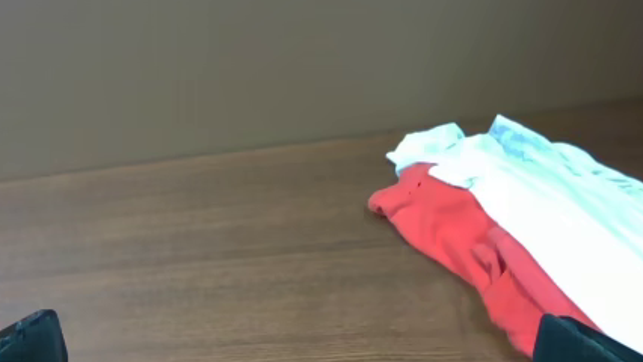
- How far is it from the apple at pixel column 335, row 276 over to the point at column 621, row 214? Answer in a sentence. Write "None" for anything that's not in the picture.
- None
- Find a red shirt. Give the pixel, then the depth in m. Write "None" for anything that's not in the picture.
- column 455, row 228, 0.402 m
